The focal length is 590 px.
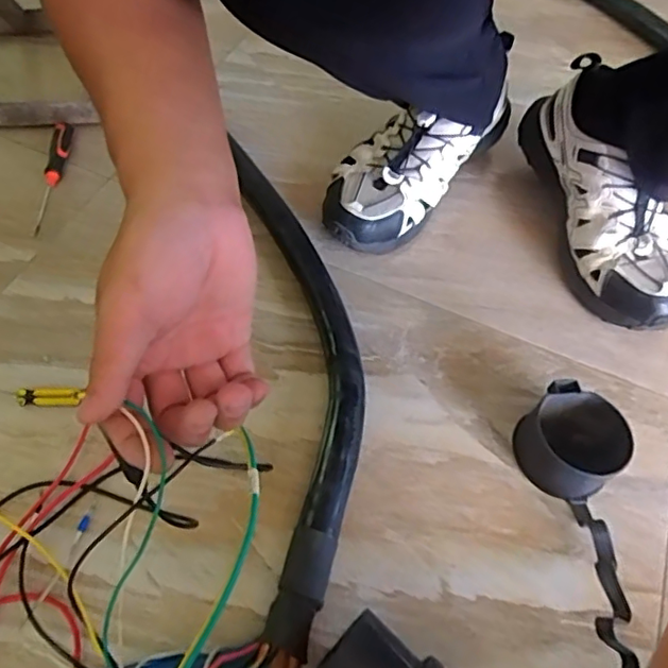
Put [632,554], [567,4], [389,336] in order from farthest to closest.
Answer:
[567,4] → [389,336] → [632,554]

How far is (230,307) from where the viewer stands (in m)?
0.312

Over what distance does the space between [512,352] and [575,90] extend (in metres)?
0.268

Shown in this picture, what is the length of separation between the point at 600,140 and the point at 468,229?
0.511 ft

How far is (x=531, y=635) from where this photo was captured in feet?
1.469

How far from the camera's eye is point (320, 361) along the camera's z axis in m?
0.550

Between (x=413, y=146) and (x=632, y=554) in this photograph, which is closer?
(x=632, y=554)

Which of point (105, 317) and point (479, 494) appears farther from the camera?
point (479, 494)

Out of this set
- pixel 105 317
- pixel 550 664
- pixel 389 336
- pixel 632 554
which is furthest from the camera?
pixel 389 336

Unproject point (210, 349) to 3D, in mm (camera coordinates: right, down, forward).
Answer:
(-67, 8, 316)

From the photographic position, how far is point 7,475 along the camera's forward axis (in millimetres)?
459

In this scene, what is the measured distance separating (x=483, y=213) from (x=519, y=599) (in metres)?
0.385

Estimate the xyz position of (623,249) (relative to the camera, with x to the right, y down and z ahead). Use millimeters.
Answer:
(263, -80, 568)

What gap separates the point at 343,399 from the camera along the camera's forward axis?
0.490m

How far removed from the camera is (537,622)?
1.483 ft

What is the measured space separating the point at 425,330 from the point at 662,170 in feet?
0.769

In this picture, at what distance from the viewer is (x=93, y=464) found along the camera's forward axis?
0.477 metres

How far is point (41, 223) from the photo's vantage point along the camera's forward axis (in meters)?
0.592

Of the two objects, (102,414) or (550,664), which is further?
(550,664)

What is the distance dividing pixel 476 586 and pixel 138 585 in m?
0.241

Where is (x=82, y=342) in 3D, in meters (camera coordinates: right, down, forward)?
(-0.231, 0.008, 0.525)

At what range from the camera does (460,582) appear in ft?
1.506

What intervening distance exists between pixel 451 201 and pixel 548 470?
30.8cm
